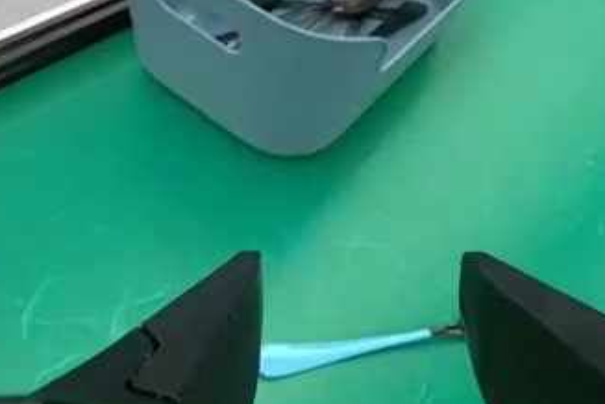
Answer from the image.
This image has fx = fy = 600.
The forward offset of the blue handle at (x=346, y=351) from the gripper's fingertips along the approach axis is 16.4 centimeters.
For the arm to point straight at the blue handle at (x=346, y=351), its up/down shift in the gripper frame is 13.6 centimeters down.
